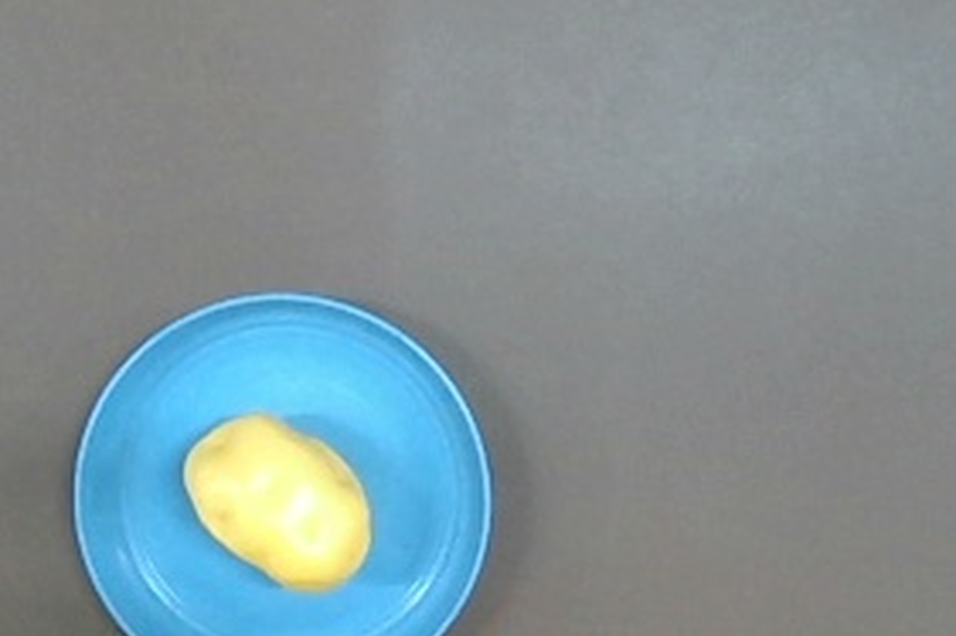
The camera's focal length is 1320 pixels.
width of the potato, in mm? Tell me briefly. Maybe 63 millimetres.
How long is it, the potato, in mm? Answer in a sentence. I make the potato about 91 millimetres.
